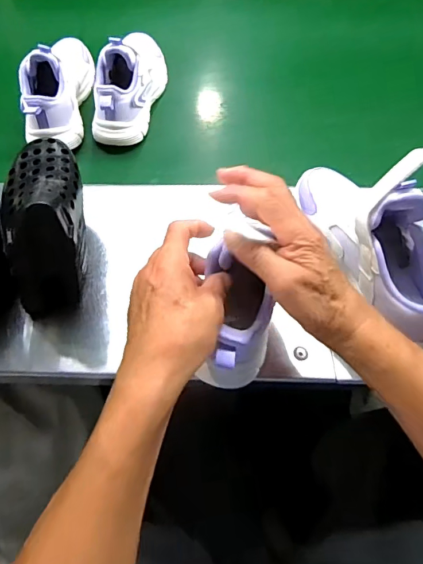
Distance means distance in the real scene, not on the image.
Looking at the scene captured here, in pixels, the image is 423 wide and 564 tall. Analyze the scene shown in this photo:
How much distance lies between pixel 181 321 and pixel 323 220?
0.230 meters

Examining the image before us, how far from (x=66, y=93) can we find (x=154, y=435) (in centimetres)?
45.8

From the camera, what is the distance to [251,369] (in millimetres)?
436

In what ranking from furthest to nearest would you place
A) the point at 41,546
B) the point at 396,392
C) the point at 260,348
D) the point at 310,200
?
1. the point at 310,200
2. the point at 260,348
3. the point at 396,392
4. the point at 41,546

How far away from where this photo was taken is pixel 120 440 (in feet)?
0.972

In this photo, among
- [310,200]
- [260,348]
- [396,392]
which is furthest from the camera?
[310,200]

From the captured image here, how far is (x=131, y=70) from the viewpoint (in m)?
0.541

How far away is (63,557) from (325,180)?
404 mm

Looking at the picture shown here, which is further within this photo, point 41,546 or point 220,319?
point 220,319

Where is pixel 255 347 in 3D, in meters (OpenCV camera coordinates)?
(0.040, 0.056, 0.430)

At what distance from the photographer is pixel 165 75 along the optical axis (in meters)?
0.647

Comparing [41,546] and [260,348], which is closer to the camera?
[41,546]

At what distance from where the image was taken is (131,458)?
300 mm

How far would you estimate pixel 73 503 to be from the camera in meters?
0.288

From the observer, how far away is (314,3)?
78.6 centimetres

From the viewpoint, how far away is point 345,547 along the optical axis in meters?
0.594

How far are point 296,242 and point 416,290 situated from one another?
198 mm

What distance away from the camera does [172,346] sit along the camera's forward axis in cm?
31.6

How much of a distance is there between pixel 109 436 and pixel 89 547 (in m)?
0.055

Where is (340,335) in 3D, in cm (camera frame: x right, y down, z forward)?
(9.6, 3.5, 34.4)

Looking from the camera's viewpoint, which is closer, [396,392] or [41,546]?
[41,546]

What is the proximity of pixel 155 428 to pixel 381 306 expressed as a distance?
0.784ft

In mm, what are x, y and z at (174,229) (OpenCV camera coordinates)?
(-33, -49, 368)
